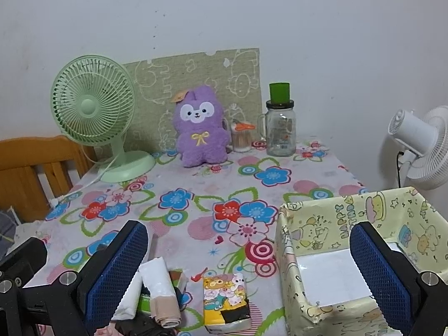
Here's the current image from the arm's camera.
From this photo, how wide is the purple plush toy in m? 0.124 m
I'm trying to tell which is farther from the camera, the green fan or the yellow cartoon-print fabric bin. the green fan
